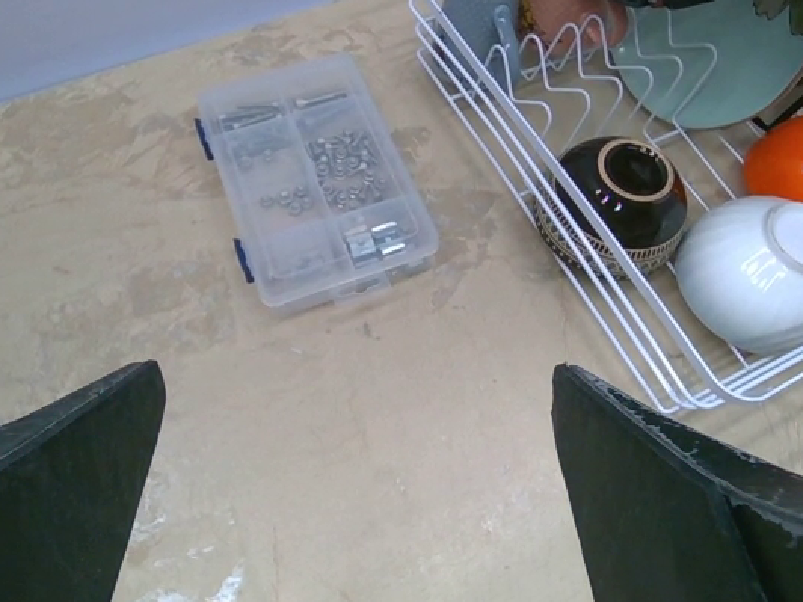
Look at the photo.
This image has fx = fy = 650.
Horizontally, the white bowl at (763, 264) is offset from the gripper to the right.
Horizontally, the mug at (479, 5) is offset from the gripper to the right.
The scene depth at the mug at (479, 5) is 49.3 cm.
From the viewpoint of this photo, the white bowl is 42.4 cm away.
